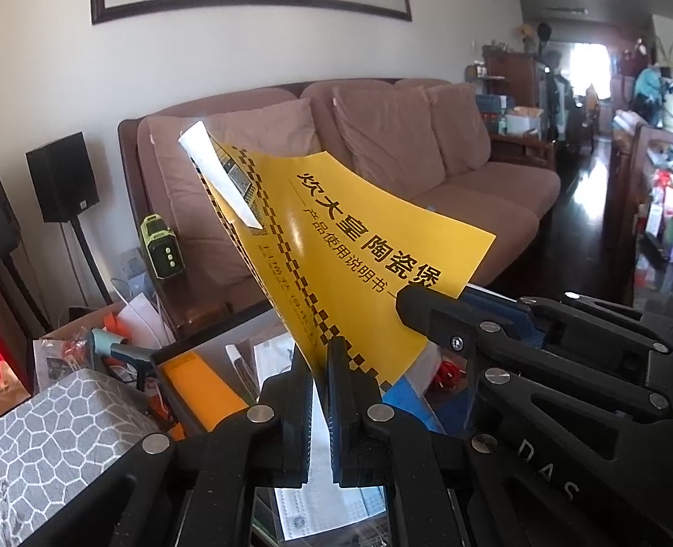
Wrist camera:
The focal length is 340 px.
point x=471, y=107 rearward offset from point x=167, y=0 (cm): 84.3
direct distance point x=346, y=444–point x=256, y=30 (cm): 143.3
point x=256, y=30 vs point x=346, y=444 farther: point x=256, y=30
